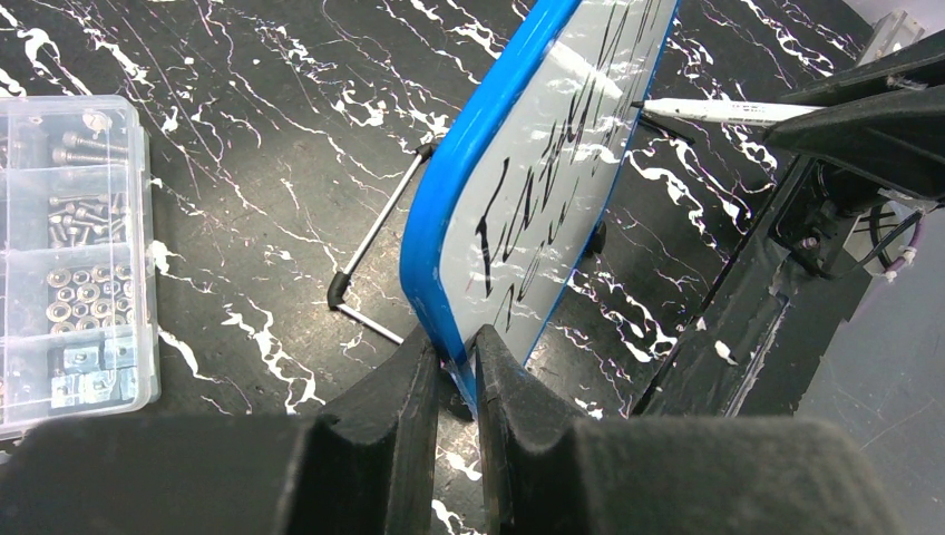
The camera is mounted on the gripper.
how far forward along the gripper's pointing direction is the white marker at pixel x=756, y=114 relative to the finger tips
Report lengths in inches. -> 4.8 in.
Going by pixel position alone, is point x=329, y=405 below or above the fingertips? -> Below.
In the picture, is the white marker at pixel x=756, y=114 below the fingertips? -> No.
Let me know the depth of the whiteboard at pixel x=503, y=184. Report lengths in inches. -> 3.8 in.
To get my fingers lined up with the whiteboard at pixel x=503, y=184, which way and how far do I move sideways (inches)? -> 0.4 in to the right.
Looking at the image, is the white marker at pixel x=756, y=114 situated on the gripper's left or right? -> Right.
